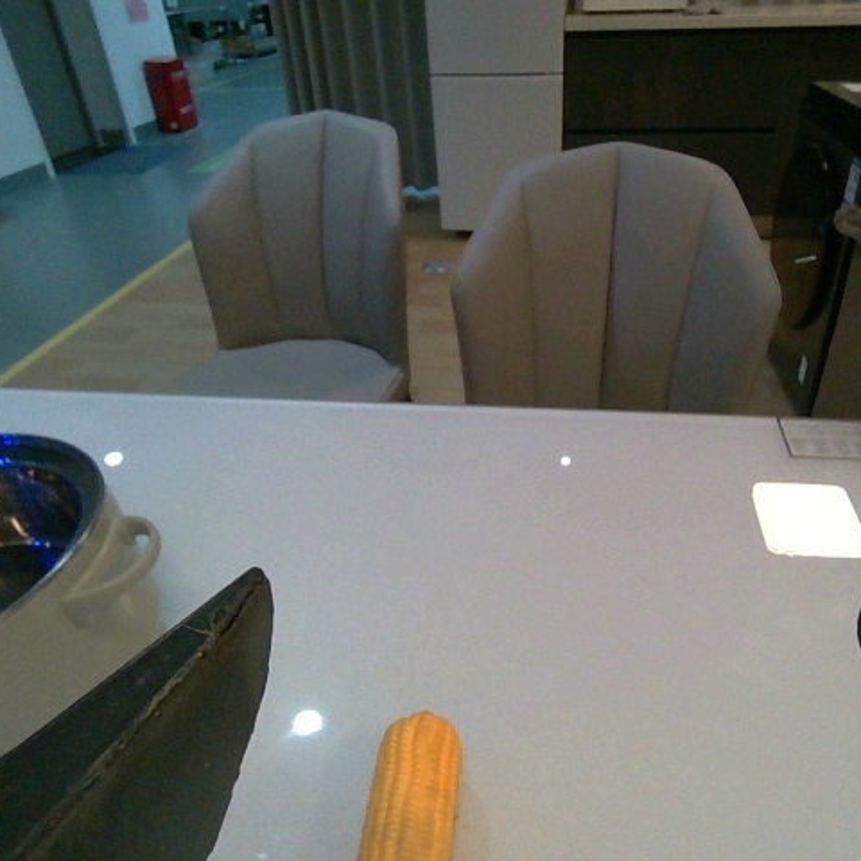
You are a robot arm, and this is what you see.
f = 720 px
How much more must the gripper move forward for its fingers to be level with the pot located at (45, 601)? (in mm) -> Approximately 213 mm.
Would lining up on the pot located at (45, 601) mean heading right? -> no
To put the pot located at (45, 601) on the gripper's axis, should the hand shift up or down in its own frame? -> Shift down.
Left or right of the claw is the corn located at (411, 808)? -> Left, I think.
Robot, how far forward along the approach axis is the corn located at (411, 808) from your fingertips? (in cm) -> About 14.5 cm.
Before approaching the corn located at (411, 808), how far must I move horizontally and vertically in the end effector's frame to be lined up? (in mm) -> Shift 57 mm left and 278 mm down.
